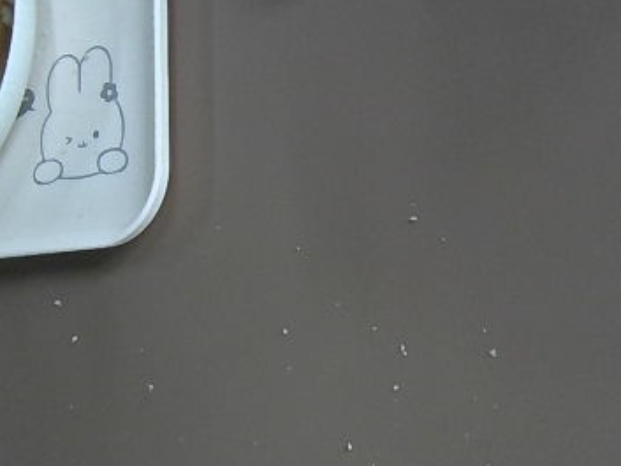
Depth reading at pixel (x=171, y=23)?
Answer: Approximately 38.8 cm.
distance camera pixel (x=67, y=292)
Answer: Maybe 40.4 cm.
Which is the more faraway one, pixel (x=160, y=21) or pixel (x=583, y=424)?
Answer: Pixel (x=160, y=21) is the more distant one.
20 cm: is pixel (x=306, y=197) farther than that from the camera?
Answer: Yes
